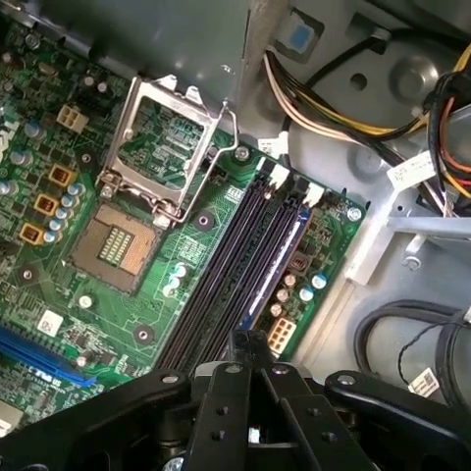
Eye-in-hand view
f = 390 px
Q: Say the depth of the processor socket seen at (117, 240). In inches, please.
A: 8.7 in
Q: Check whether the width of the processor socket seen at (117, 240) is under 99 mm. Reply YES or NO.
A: YES
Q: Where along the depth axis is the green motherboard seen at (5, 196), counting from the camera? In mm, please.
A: 220 mm
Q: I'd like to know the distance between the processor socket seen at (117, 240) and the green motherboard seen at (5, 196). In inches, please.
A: 2.7 in
